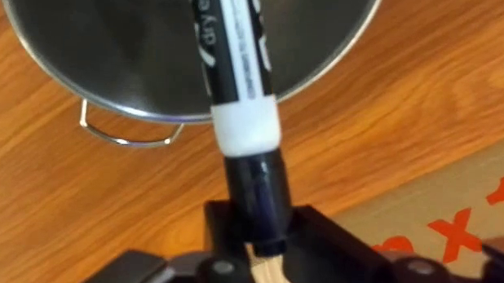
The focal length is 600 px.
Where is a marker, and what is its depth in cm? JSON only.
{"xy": [227, 18], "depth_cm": 14.3}
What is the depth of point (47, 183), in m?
0.31
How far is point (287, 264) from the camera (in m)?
0.17
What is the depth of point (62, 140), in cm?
28.8
